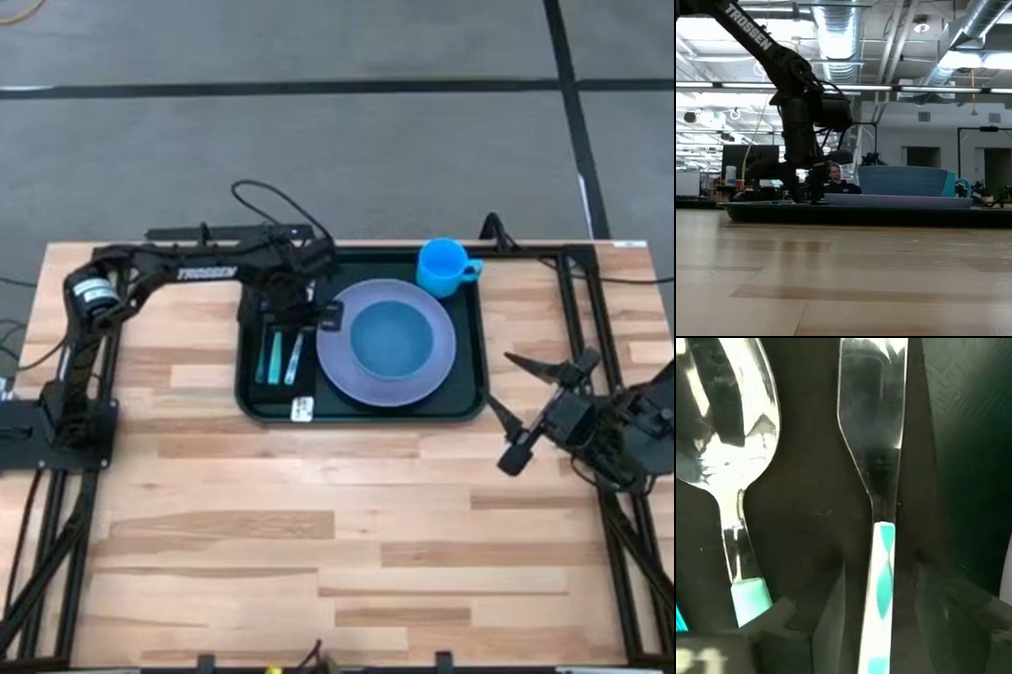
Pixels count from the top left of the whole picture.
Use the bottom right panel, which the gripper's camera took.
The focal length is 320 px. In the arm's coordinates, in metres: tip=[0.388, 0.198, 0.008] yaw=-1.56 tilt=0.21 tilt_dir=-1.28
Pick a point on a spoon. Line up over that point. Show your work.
Spoon: at (697, 416)
Spot straight below the gripper: (882, 572)
Gap right in the picture ≈ -0.053 m
Gap up in the picture ≈ 0.052 m
Picture right, in the arm's axes = (cos(yaw), sin(yaw)) = (cos(-1.56), sin(-1.56)) = (0.011, -1.000)
Picture up, in the arm's axes = (-sin(yaw), cos(yaw)) = (1.000, 0.011)
Move = gap right * picture right + gap up * picture up = -0.053 * (0.011, -1.000) + 0.052 * (1.000, 0.011) = (0.051, 0.054) m
Target = tip + move = (0.388, 0.198) + (0.051, 0.054) = (0.439, 0.252) m
Length of the move = sqrt(0.051^2 + 0.054^2) = 0.074 m
Lined up to begin with (within 0.02 m)? 0.074 >= 0.02, so no
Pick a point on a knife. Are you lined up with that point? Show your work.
Knife: at (873, 425)
Spot straight below the gripper: (882, 572)
Gap right in the picture ≈ -0.003 m
Gap up in the picture ≈ 0.049 m
Picture right, in the arm's axes = (cos(yaw), sin(yaw)) = (cos(-1.56), sin(-1.56)) = (0.011, -1.000)
Picture up, in the arm's axes = (-sin(yaw), cos(yaw)) = (1.000, 0.011)
Move = gap right * picture right + gap up * picture up = -0.003 * (0.011, -1.000) + 0.049 * (1.000, 0.011) = (0.049, 0.004) m
Target = tip + move = (0.388, 0.198) + (0.049, 0.004) = (0.437, 0.202) m
Length of the move = sqrt(0.049^2 + 0.004^2) = 0.049 m
Lined up (within 0.02 m)? 0.049 >= 0.02, so no
